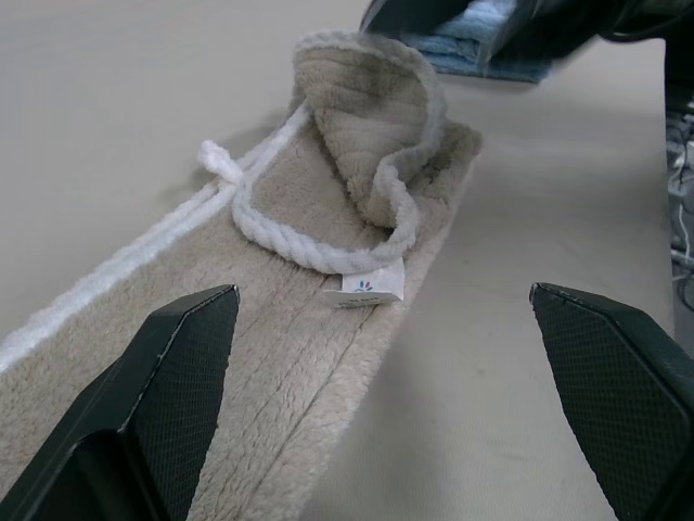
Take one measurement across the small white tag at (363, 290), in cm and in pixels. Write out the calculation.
Actual span ≈ 3.0 cm
Endpoints: (328, 301), (404, 278)
Apparent span = √((404 − 328)² + (301 − 278)²) = 79 px
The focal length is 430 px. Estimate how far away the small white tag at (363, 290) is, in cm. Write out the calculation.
Distance = focal length × actual span / apparent span = 430 × 3.0 / 79 = 16.3 cm
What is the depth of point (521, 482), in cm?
12.1
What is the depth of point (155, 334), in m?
0.070
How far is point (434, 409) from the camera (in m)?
0.135
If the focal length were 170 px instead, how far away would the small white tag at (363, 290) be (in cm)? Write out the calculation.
Distance = focal length × actual span / apparent span = 170 × 3.0 / 79 = 6.5 cm
